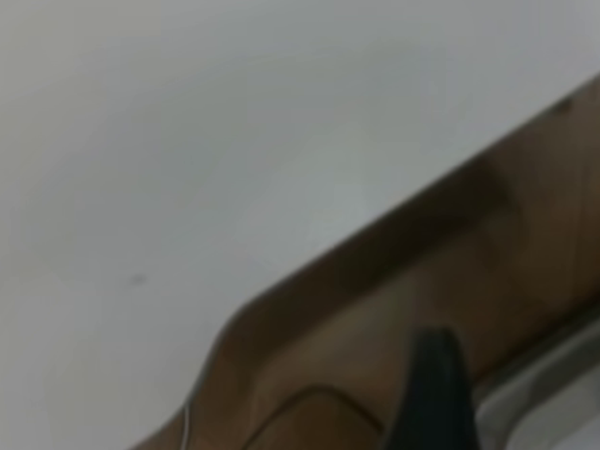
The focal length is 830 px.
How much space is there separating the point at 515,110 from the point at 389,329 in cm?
66.5

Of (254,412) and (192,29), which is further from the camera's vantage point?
(254,412)

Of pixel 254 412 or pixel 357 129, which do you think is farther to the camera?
pixel 254 412

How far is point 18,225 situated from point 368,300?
0.686 metres

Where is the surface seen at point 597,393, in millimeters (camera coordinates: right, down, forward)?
(290, 165, 805)

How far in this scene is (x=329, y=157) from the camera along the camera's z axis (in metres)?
0.356

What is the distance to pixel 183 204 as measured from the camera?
1.156 ft

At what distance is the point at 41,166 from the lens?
0.355 metres

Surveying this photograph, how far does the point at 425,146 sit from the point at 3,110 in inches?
7.11

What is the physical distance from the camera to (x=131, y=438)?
1.102ft

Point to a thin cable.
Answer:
(254,430)

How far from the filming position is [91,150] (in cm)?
35.7

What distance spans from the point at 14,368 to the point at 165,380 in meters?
0.060

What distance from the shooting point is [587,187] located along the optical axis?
103.8 cm

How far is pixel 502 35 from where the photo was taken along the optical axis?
367 mm

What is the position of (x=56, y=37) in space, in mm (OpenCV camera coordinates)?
(-106, -82, 366)

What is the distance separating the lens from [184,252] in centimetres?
34.9
